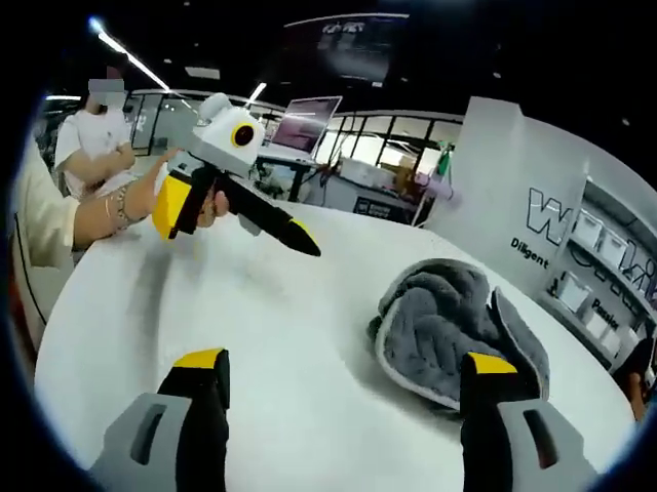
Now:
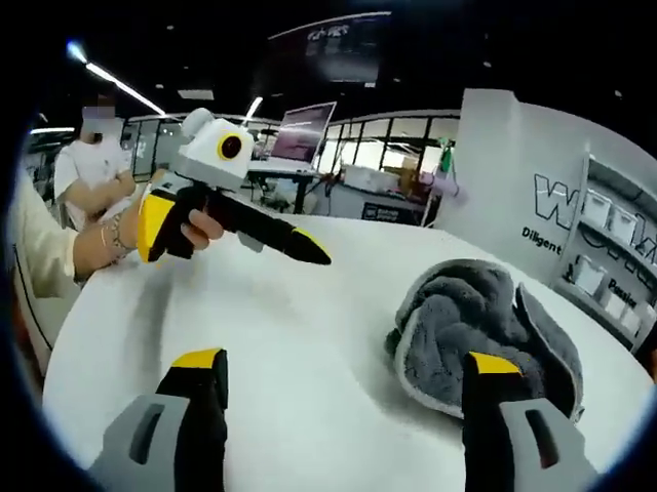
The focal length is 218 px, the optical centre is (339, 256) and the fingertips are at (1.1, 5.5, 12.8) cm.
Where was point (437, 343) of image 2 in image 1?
[414, 331]
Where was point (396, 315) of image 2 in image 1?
[379, 303]
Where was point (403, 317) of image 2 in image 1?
[386, 305]
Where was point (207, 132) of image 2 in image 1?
[224, 119]
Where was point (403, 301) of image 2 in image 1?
[387, 291]
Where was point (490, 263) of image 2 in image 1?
[469, 265]
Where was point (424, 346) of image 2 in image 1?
[402, 332]
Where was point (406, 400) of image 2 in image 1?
[384, 380]
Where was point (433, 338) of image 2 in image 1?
[411, 326]
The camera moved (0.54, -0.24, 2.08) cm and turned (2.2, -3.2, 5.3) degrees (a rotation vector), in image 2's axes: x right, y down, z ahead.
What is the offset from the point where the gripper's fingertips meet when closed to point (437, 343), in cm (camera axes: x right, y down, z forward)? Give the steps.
Same point in image 1: (414, 331)
Lens distortion: too large to triangulate
Depth by eye ≈ 14.4 cm
Right of the camera ≈ 7.3 cm
Down from the camera ≈ 6.6 cm
From the fingertips = (right, down, depth) - fingertips = (7.3, 6.6, 14.4) - (1.1, 5.5, 12.8) = (6.2, 1.1, 1.6) cm
Would the fingertips close on that exact spot? no
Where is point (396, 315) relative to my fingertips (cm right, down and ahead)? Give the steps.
Same point in image 1: (379, 303)
Lens distortion: small
With the camera's turn undone = (379, 303) rotated by (-2.2, 3.2, -5.3) degrees = (397, 308)
Disparity in y = 308 - 315 = -7 px, too small to triangulate
Depth by eye ≈ 18.5 cm
Right of the camera ≈ 5.1 cm
Down from the camera ≈ 5.2 cm
From the fingertips = (right, down, depth) - fingertips = (5.1, 5.2, 18.5) - (1.1, 5.5, 12.8) = (4.0, -0.3, 5.7) cm
Would the fingertips close on that exact spot? no
